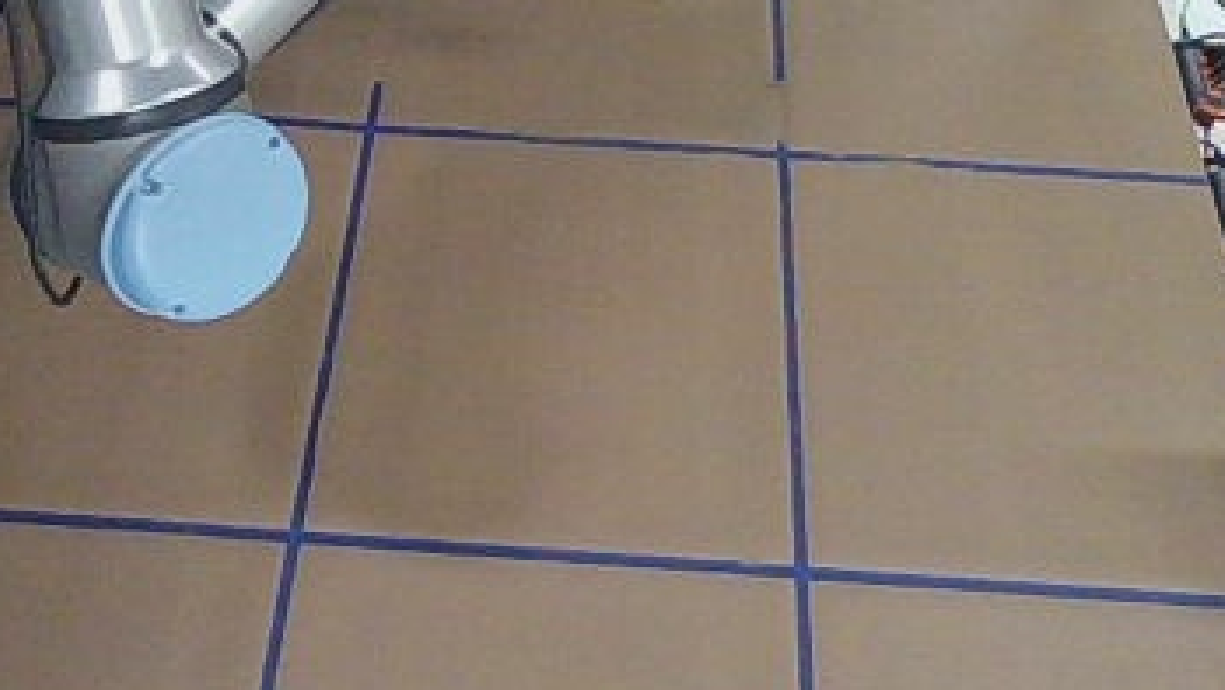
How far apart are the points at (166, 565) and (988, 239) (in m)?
0.77
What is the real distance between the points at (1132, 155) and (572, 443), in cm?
61.6
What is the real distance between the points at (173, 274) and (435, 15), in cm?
71.4
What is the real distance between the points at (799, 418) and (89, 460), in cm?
58.9
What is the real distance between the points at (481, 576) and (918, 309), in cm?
44.8
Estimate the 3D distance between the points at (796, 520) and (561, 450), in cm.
19.6
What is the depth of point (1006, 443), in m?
1.07
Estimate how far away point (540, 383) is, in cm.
110.0
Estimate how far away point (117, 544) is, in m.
1.02
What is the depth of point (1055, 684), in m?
0.96
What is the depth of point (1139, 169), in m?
1.23
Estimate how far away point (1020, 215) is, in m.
1.20
